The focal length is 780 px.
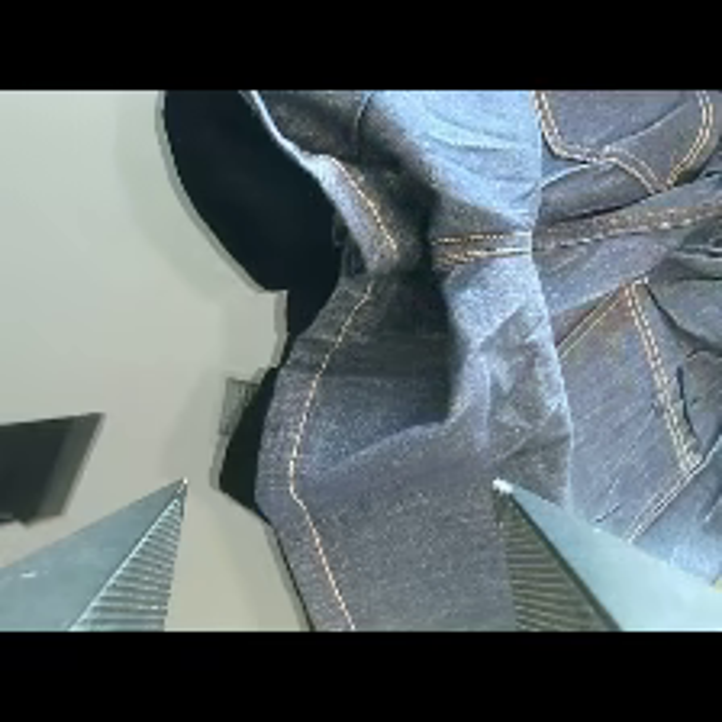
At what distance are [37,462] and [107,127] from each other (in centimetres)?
11.7

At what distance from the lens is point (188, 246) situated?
0.929ft

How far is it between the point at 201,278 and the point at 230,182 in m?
0.037

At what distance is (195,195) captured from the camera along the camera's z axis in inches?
11.16

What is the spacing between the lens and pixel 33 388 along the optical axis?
253mm

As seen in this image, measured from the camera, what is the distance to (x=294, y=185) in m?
0.292

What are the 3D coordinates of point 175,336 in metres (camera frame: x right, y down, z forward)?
(-0.058, -0.013, 0.281)

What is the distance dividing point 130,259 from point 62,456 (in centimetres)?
7.2

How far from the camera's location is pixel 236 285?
0.963 ft

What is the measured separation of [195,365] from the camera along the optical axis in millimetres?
285

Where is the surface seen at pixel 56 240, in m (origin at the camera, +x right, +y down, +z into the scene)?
(-0.094, -0.045, 0.259)

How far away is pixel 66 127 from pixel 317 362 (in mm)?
118

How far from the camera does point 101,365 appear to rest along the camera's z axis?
267mm

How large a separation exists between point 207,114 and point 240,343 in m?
0.084

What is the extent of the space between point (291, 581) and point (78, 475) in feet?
0.303

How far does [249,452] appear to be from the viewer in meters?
0.293

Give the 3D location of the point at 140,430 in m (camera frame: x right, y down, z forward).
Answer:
(-0.069, 0.020, 0.274)

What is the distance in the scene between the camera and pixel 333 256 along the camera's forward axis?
30.0 centimetres
